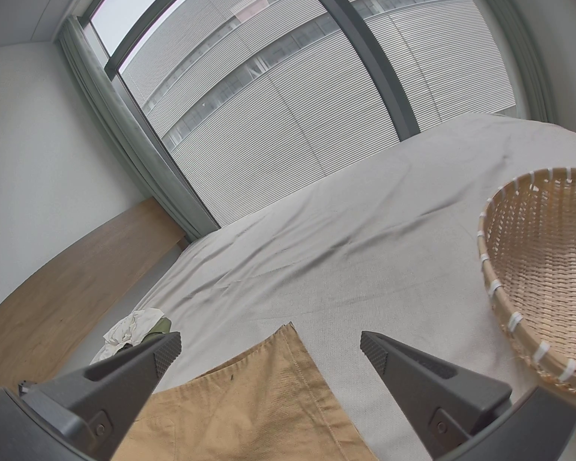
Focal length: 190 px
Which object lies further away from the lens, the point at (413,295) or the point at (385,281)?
point at (385,281)
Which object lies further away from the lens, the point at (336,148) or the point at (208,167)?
point at (208,167)
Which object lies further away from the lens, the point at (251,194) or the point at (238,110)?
point at (251,194)
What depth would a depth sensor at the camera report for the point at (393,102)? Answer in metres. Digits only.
0.840
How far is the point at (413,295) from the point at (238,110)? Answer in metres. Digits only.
1.235
